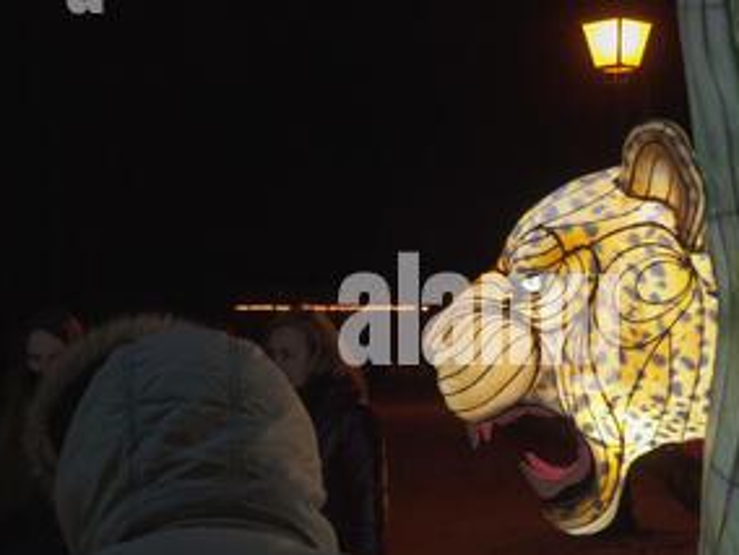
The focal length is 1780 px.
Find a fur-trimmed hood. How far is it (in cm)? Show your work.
Pixel: (173, 439)
Edges: (32, 410), (318, 467)
Apparent size = √((318 - 32)² + (467 - 410)²) = 292 px
Real size ≈ 33.1 cm
Distance from the camera = focal length × real size / apparent size = 1780 × 33.1 / 292 = 201.8 cm
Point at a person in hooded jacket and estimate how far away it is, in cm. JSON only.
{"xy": [199, 522], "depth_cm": 193.2}
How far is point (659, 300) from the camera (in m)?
2.642
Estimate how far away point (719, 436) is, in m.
2.084
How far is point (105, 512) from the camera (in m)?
1.994
